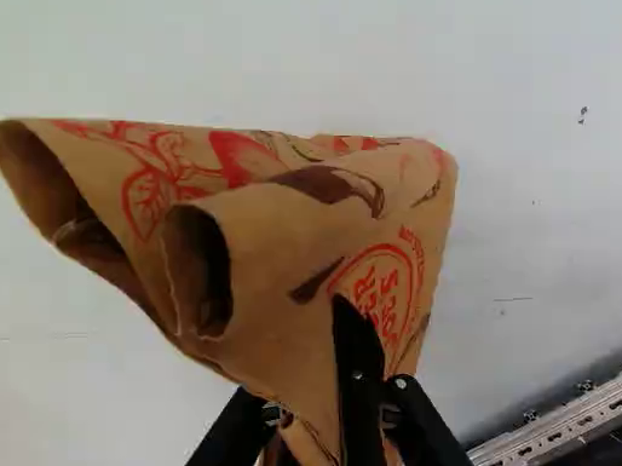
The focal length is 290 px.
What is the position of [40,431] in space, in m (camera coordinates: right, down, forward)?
(-0.618, 0.451, 0.630)

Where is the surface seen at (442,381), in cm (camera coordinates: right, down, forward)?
(23.3, 26.6, 47.3)

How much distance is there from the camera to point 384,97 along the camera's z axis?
380 mm

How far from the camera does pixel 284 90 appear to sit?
394 millimetres

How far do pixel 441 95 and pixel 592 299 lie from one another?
0.391m

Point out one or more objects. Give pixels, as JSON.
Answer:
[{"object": "grocery bag", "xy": [276, 229]}]

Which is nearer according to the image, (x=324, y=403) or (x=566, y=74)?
(x=324, y=403)

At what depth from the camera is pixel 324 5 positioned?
0.364 meters

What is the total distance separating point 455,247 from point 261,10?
0.400 m

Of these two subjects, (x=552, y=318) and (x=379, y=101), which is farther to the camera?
(x=552, y=318)

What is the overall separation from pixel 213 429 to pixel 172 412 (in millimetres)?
603

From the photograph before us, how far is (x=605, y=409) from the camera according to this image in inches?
14.27

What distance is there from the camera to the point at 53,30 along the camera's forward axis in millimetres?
412

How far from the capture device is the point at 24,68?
16.94 inches

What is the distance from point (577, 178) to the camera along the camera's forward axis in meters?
0.369

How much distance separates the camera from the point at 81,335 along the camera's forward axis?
54.1 centimetres

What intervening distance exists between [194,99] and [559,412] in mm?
712
